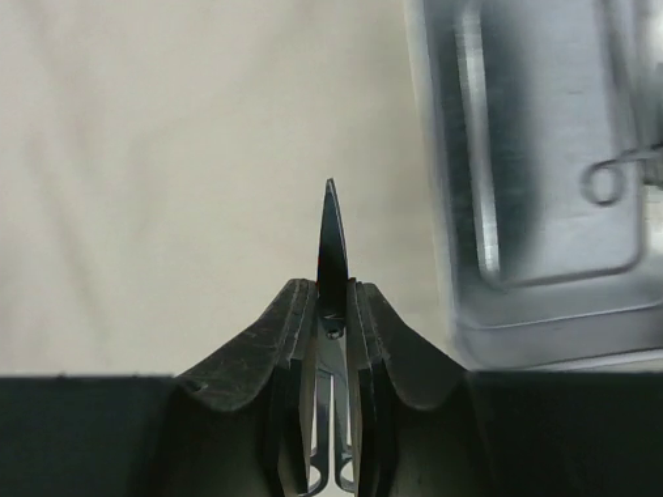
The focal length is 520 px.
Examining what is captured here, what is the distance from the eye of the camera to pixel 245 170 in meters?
0.291

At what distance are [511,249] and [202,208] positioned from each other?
0.599 ft

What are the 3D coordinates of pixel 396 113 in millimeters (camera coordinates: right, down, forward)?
(36, -74, 278)

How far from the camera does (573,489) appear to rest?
0.029 metres

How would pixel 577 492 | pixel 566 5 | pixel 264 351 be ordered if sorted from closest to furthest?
pixel 577 492, pixel 264 351, pixel 566 5

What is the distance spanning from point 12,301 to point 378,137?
9.68 inches

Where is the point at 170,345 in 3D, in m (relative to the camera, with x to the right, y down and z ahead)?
(-0.101, 0.061, 0.327)

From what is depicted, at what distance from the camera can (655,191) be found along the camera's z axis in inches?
11.34

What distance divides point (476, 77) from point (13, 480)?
28.1 centimetres

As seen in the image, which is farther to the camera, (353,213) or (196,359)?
(196,359)

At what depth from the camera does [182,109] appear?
280 millimetres

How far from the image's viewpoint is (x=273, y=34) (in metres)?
0.267

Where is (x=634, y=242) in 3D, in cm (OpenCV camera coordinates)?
(17.8, -0.3, 29.9)

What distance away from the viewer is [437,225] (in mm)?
298

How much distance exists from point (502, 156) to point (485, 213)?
0.034 m

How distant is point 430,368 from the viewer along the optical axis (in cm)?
8.2

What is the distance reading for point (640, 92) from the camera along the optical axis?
0.272 metres

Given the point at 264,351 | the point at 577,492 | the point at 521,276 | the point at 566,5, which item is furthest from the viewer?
the point at 521,276

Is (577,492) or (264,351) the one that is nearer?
(577,492)

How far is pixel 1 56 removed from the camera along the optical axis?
10.74 inches

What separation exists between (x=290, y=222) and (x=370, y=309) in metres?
0.191

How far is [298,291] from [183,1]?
0.674 ft

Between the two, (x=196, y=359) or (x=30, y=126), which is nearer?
(x=30, y=126)
